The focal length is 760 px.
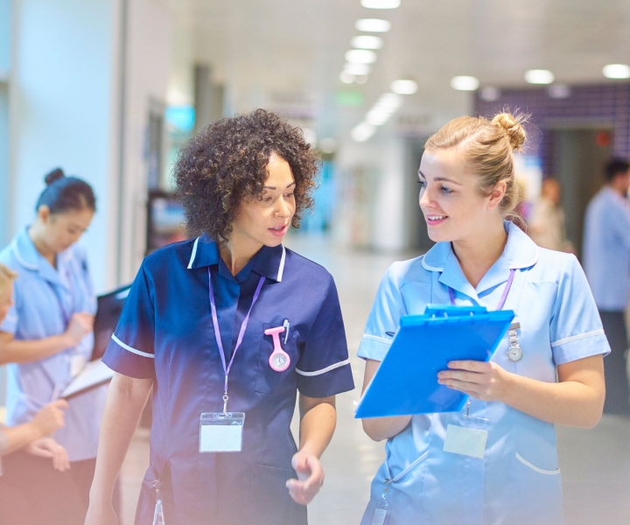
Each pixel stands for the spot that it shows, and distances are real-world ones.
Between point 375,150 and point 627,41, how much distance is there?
1620 cm

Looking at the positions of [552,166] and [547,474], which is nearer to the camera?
[547,474]

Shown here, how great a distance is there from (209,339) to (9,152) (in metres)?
3.93

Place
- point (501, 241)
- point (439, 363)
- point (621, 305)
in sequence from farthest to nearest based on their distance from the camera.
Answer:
point (621, 305) > point (501, 241) > point (439, 363)

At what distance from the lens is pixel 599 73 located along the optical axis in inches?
471

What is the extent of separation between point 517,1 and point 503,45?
8.31 ft

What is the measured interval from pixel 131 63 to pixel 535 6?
407 cm

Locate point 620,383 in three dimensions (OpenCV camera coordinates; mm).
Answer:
(2245, 890, 5602)

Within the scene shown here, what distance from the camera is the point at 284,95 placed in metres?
14.1

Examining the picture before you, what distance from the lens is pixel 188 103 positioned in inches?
639

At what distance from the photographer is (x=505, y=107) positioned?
2.06 metres

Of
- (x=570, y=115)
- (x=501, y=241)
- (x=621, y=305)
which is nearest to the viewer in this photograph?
(x=501, y=241)

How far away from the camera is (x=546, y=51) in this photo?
10.1 meters

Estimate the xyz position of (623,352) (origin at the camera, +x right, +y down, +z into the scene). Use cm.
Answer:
(231, 67, 572)

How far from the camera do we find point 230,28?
356 inches

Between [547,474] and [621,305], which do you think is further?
[621,305]

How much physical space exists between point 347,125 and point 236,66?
9.77 meters

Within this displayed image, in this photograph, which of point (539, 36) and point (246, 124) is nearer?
point (246, 124)

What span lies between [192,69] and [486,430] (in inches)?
439

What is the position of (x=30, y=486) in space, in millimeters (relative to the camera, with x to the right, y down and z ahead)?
(-1031, 809, 2762)

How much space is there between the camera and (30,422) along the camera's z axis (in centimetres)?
269

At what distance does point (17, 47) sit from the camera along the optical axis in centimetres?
527

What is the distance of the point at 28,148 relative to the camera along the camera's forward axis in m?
5.33
